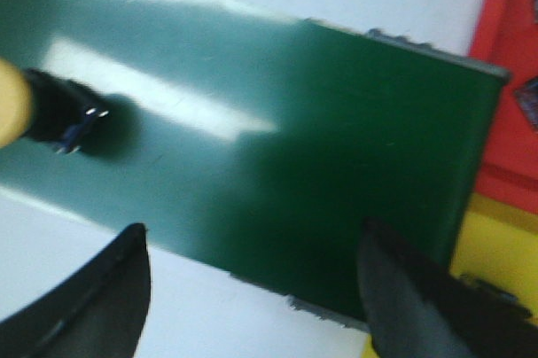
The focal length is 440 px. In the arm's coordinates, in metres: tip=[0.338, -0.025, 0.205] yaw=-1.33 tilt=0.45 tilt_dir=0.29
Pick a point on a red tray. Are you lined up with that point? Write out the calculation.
Red tray: pixel (505, 41)
Where the gripper would land: (266, 213)
Gap right in the image ≈ 0.161 m
Gap up in the image ≈ 0.107 m
Image right, in the arm's axes = (cos(yaw), sin(yaw)) = (cos(-1.33), sin(-1.33)) = (0.238, -0.971)
Image up, in the arm's axes = (-sin(yaw), cos(yaw)) = (0.971, 0.238)
Move = gap right · image right + gap up · image up = 0.161 · (0.238, -0.971) + 0.107 · (0.971, 0.238) = (0.142, -0.131) m
Target = tip + move = (0.338, -0.025) + (0.142, -0.131) = (0.480, -0.156) m
Distance to move = √(0.142² + (-0.131)²) = 0.193 m
Lined up (within 0.02 m)? 0.193 ≥ 0.02, so no
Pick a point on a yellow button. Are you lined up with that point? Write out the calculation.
Yellow button: pixel (1, 92)
Where the gripper would land: (266, 213)
Gap right in the image ≈ -0.100 m
Gap up in the image ≈ 0.054 m
Image right, in the arm's axes = (cos(yaw), sin(yaw)) = (cos(-1.33), sin(-1.33)) = (0.238, -0.971)
Image up, in the arm's axes = (-sin(yaw), cos(yaw)) = (0.971, 0.238)
Move = gap right · image right + gap up · image up = -0.100 · (0.238, -0.971) + 0.054 · (0.971, 0.238) = (0.029, 0.110) m
Target = tip + move = (0.338, -0.025) + (0.029, 0.110) = (0.367, 0.085) m
Distance to move = √(0.029² + 0.110²) = 0.114 m
Lined up (within 0.02 m)? 0.114 ≥ 0.02, so no
